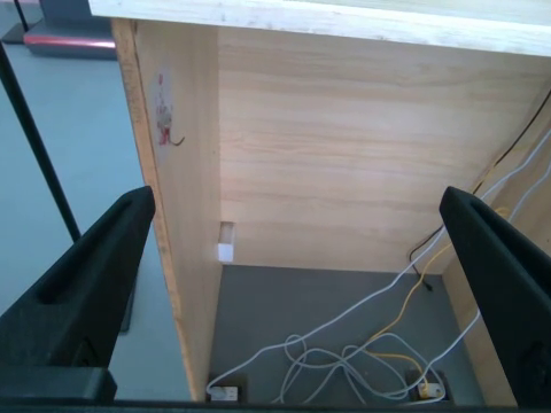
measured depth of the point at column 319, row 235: 112.8cm.
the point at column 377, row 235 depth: 113.5cm.
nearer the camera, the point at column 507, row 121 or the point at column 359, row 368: The point at column 507, row 121.
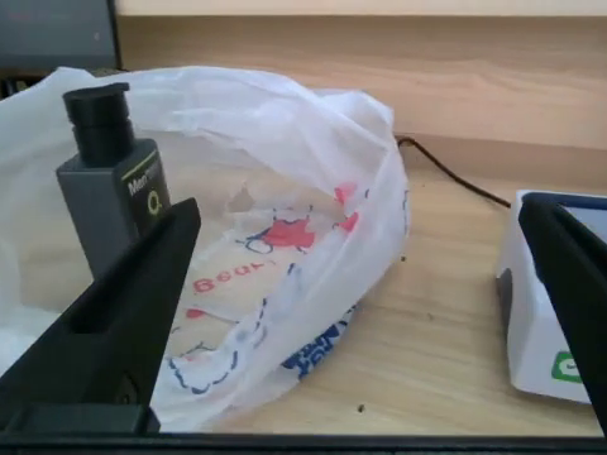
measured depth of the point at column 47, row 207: 31.9cm.
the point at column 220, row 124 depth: 36.7cm.
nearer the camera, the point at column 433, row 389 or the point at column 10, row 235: The point at column 433, row 389.
